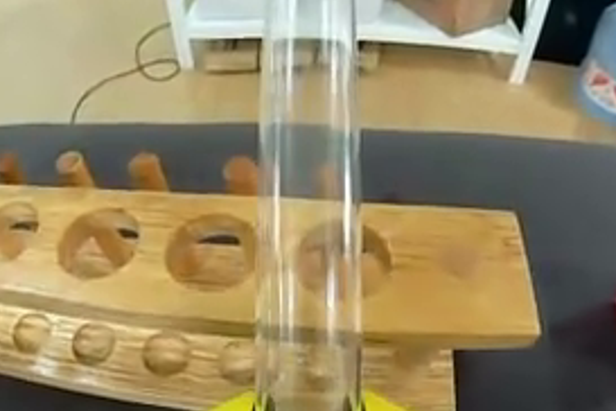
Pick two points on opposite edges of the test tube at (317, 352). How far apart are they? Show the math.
True span ≈ 2.0 cm
Edges: (258, 352), (359, 352)
Span in the image = 359 − 258 = 101 px
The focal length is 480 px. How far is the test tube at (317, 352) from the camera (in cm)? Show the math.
Distance = focal length × true span / span in the image = 480 × 2.0 / 101 = 9.5 cm
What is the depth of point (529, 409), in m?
0.166
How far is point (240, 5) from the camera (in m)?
1.357
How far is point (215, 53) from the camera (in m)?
1.535
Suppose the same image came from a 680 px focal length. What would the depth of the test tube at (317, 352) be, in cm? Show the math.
Distance = focal length × true span / span in the image = 680 × 2.0 / 101 = 13.5 cm
